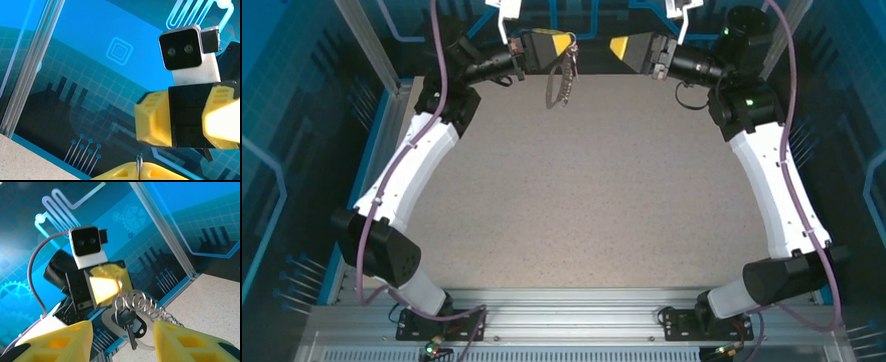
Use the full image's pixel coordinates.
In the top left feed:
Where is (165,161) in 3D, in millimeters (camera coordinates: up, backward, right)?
(-260, -754, 166)

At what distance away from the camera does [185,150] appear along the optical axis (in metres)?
0.73

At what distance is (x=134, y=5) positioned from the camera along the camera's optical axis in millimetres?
671

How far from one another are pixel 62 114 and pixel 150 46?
1.323 ft

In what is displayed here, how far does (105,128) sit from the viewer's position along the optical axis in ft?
2.56

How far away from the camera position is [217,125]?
5.75 inches

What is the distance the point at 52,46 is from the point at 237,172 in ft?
2.54

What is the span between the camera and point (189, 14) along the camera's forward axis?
63.8 cm

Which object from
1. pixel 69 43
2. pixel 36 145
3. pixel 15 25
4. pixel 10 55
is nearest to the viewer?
pixel 15 25

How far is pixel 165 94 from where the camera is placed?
8.32 inches

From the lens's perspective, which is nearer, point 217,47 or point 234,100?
point 234,100

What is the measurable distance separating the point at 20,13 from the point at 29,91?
0.964 ft

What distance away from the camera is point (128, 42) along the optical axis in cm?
69.8

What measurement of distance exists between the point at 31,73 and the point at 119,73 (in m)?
0.32

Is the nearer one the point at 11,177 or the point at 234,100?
the point at 234,100

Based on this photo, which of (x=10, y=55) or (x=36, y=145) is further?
(x=36, y=145)

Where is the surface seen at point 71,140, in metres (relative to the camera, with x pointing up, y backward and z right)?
(-0.193, -0.823, -0.184)

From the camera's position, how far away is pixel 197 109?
221mm

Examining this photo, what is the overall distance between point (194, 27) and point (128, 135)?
0.60 m

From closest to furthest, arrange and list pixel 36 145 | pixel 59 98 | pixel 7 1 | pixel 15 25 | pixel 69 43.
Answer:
pixel 7 1, pixel 15 25, pixel 69 43, pixel 59 98, pixel 36 145

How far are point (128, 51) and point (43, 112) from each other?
39.8 centimetres

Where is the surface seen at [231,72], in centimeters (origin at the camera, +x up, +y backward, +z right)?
(2.2, -26.9, 14.6)

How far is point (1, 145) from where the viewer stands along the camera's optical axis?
76.9 cm
